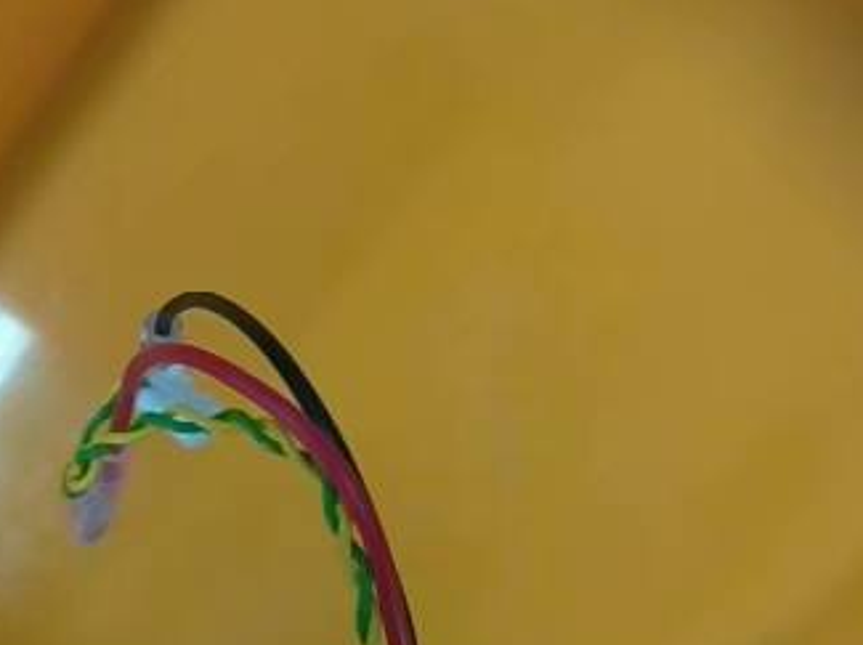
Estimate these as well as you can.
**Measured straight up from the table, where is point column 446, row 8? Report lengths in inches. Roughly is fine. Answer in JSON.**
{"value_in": 0}

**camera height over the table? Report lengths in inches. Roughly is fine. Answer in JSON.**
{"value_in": 9}

